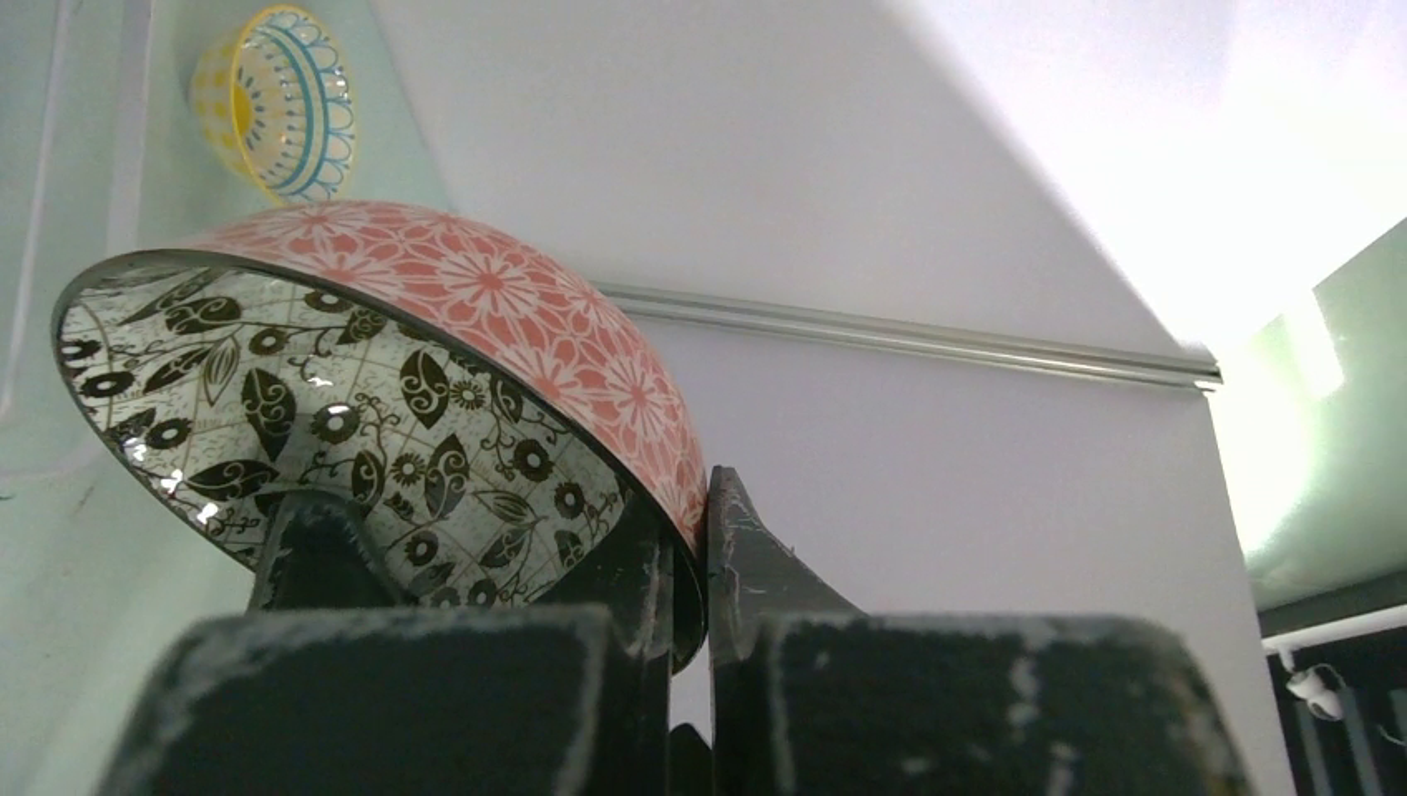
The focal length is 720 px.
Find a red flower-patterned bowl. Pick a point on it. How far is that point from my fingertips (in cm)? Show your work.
Where the fingertips would meet: pixel (699, 485), depth ≈ 14.9 cm
Red flower-patterned bowl: pixel (349, 349), depth ≈ 15.7 cm
Forward = object depth − fingertip depth = 15.7 − 14.9 = 0.8 cm
Right of the fingertips ≈ -7.8 cm
Down from the fingertips ≈ -2.9 cm
Straight-line distance = √(forward² + right² + down²) = √(0.8² + (-7.8)² + (-2.9)²) = 8.4 cm
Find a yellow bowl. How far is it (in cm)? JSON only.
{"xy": [271, 90], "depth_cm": 46.2}
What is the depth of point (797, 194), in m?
0.711
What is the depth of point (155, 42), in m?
0.388
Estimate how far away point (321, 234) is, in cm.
10.1
